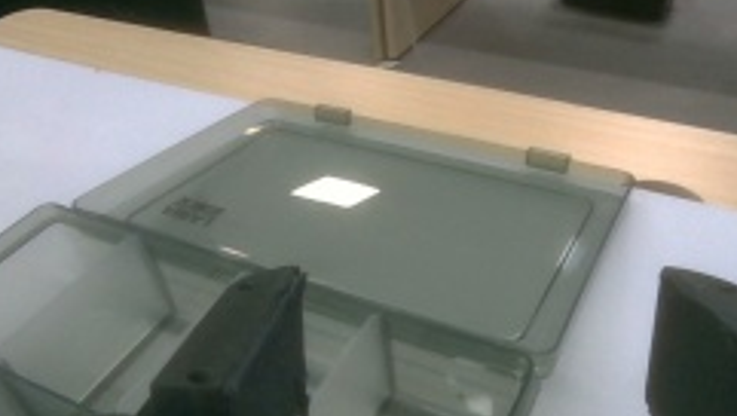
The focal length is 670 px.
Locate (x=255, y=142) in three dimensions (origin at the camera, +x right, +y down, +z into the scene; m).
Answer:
(-0.056, -0.033, 0.347)

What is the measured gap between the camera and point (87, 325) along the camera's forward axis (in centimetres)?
23.2

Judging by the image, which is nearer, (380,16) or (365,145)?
(365,145)

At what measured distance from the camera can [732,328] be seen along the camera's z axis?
0.075m

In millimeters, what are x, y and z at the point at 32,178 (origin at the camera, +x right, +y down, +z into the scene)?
(-171, -14, 356)

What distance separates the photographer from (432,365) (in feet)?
0.738

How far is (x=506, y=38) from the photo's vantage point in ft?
6.161

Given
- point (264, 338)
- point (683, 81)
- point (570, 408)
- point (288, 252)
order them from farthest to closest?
point (683, 81), point (288, 252), point (570, 408), point (264, 338)

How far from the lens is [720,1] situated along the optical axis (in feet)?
6.412

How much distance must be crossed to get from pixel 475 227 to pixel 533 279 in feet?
0.126

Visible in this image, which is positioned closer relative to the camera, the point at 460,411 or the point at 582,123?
the point at 460,411

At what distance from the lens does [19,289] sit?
254mm

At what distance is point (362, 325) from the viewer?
195mm

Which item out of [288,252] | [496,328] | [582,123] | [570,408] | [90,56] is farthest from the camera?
[90,56]

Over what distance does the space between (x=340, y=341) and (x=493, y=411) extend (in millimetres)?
62

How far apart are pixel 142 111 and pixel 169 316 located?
177 mm

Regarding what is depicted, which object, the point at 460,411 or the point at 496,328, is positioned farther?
the point at 496,328

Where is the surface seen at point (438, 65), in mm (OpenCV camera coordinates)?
(189, -372, 1786)

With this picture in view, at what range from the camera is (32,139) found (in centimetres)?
38.9

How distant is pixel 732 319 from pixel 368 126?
0.277 meters

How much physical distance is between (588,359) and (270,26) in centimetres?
196.9

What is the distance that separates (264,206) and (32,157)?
152 millimetres

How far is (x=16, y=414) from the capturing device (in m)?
0.210
